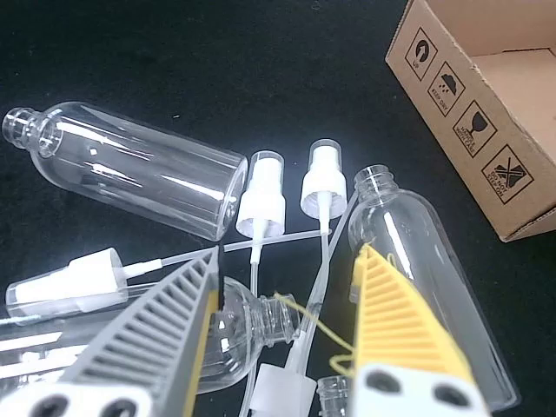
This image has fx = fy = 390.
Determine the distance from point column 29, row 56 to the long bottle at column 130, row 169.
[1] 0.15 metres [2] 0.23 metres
[1]

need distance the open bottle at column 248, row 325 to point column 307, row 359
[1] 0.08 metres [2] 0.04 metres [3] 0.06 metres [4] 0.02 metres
[2]

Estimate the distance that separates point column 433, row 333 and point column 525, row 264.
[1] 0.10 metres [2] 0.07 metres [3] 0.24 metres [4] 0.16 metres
[4]

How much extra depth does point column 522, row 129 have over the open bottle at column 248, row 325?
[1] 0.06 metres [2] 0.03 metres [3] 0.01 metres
[2]

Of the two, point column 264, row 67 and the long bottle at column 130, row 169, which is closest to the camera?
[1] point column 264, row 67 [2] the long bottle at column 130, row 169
[2]

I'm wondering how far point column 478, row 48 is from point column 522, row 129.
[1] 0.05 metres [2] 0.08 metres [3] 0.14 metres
[3]

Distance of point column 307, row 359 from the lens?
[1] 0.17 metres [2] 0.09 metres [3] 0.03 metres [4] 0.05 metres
[1]

